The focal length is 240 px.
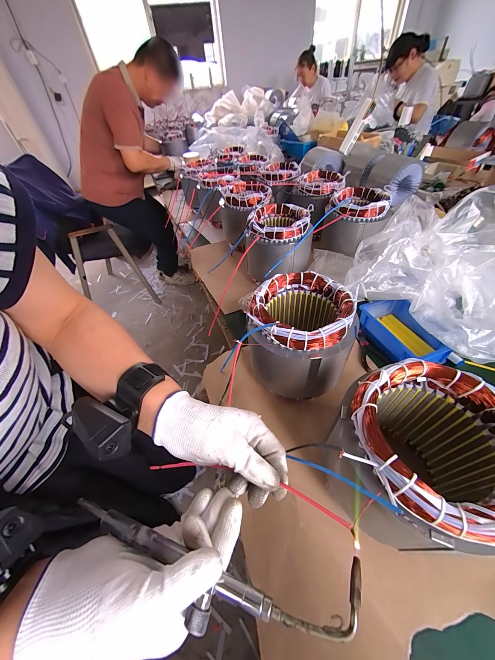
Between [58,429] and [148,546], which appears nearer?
[148,546]

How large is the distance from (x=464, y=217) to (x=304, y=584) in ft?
2.266

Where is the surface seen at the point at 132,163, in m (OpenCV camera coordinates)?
(-0.613, -0.885, 1.274)

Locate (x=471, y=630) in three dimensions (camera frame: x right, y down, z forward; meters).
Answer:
(0.214, 0.287, 0.228)

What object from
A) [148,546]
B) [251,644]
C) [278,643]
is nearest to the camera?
[148,546]

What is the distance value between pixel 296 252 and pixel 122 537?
23.04 inches

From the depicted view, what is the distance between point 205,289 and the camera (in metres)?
0.646

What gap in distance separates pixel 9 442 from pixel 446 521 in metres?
0.377

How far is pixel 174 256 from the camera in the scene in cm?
194.1

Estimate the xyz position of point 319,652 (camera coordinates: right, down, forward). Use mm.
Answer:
(75, 336, 250)

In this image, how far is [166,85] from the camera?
1216mm

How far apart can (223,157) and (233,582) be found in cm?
127.0

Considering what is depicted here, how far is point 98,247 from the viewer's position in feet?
5.205

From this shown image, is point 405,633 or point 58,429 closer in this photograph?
point 405,633

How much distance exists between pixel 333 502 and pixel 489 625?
159mm

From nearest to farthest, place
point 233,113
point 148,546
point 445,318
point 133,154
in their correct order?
1. point 148,546
2. point 445,318
3. point 133,154
4. point 233,113

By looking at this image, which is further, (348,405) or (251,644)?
(251,644)

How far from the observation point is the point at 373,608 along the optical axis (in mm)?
238

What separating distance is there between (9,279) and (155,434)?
184 millimetres

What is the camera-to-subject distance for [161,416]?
22.2cm

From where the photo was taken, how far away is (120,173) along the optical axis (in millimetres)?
1353

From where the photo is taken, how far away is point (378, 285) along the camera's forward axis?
443mm

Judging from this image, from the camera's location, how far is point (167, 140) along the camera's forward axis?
1.507 m
